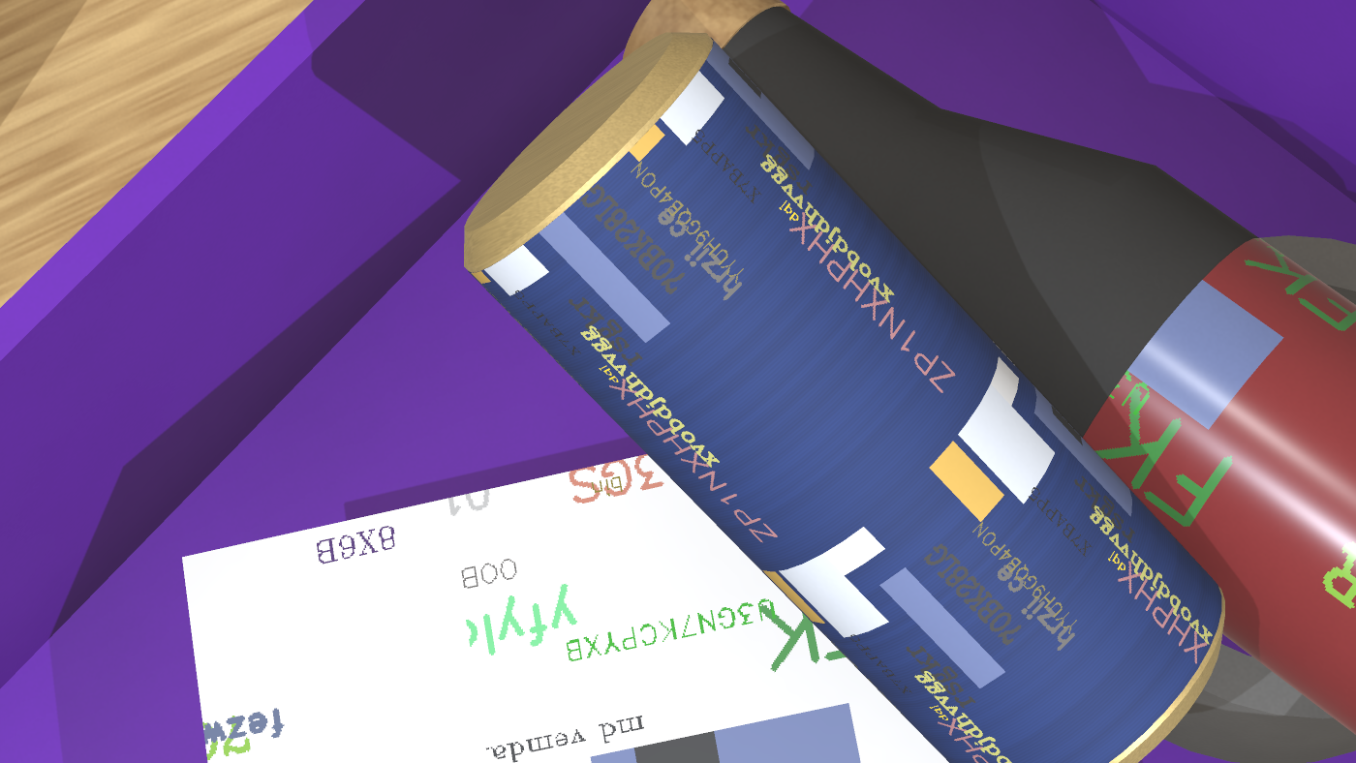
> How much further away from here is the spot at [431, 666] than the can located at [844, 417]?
0.073 m.
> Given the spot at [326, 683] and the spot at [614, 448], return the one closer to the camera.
The spot at [326, 683].
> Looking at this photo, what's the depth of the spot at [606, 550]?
0.489 m.
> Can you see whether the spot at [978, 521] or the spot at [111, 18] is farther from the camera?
The spot at [111, 18].
